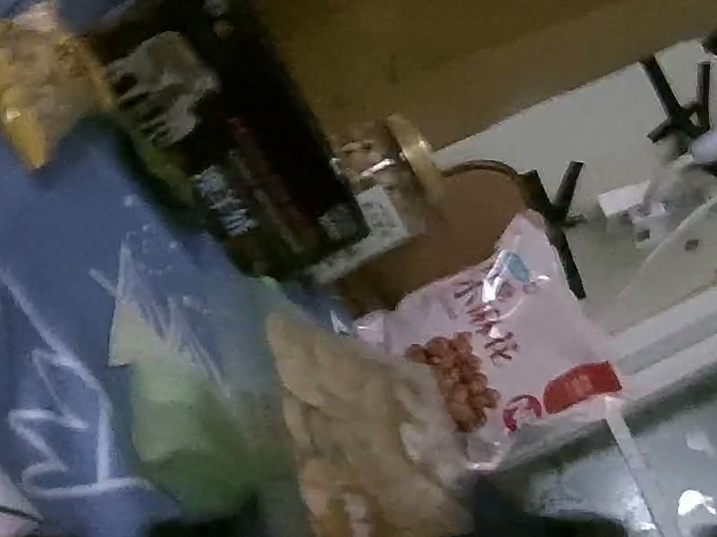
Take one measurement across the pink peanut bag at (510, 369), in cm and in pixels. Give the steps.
Actual span ≈ 19.2 cm
Endpoints: (449, 277), (552, 432)
Span in pixels = √((552 − 449)² + (432 − 277)²) = 186 px
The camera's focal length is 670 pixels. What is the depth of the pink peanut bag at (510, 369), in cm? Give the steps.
Distance from the camera = focal length × actual span / span in pixels = 670 × 19.2 / 186 = 69.2 cm
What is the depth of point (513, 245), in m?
0.663
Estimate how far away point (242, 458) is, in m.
0.235
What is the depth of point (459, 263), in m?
0.685
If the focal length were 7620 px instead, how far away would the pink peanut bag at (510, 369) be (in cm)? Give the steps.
Distance from the camera = focal length × actual span / span in pixels = 7620 × 19.2 / 186 = 786.6 cm
